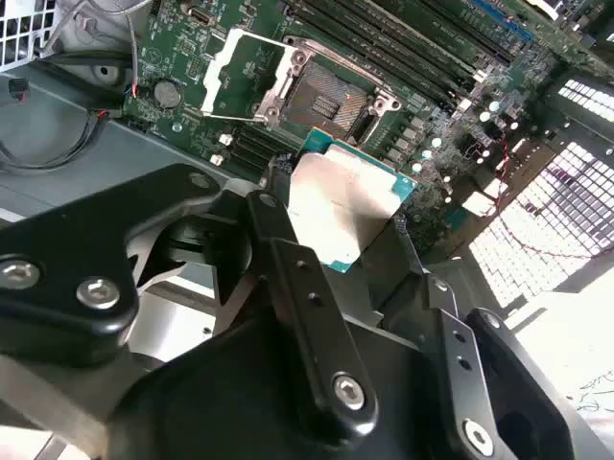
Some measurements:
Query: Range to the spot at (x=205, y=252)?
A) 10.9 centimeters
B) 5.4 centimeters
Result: A) 10.9 centimeters
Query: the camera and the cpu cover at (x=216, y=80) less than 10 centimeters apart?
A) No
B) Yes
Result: A) No
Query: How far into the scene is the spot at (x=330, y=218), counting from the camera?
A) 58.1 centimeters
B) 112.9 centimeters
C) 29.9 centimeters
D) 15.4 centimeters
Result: D) 15.4 centimeters
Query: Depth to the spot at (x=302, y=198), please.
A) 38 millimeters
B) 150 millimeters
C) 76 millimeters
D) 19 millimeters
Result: B) 150 millimeters
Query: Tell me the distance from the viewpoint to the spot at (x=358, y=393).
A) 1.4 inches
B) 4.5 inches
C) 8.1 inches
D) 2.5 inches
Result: D) 2.5 inches
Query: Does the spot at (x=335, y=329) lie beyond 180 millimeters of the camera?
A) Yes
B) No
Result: B) No
